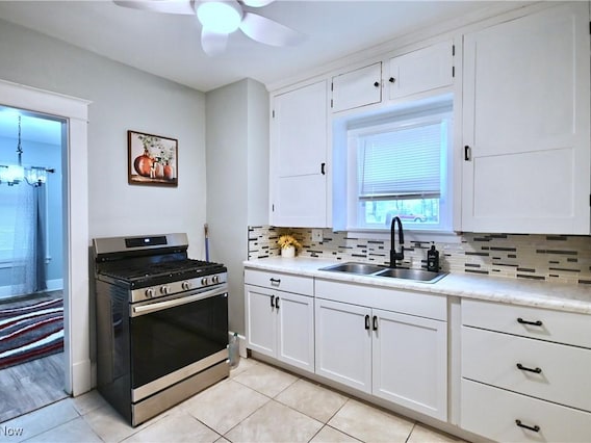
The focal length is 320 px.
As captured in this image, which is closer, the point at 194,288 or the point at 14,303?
the point at 194,288

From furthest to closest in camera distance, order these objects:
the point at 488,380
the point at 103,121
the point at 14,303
1. the point at 14,303
2. the point at 103,121
3. the point at 488,380

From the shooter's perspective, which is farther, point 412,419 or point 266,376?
point 266,376

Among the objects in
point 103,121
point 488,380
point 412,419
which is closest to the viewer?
point 488,380

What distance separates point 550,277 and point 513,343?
0.66 m

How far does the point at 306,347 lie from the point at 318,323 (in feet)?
0.78

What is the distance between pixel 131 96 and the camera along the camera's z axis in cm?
267

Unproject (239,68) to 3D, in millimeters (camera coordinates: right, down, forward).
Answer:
(-473, -1306, 2698)

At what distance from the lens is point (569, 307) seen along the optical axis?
58.9 inches

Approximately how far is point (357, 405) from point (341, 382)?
0.56 ft

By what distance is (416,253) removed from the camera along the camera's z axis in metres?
2.51

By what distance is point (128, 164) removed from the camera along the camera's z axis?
104 inches

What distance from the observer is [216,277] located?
2.47 meters

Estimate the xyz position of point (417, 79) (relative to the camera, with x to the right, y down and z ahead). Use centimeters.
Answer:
(85, -99, 221)

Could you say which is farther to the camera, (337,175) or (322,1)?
(337,175)

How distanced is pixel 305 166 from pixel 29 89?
2.02 meters

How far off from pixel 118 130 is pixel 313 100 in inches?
64.5

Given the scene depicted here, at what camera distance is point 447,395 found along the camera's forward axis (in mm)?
1834

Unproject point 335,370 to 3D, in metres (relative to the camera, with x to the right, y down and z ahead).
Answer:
(0.29, 1.07, 2.28)

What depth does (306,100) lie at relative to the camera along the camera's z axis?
9.17 feet

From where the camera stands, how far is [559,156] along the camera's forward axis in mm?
1740

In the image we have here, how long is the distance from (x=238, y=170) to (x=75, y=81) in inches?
53.8

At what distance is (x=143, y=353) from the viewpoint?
202cm
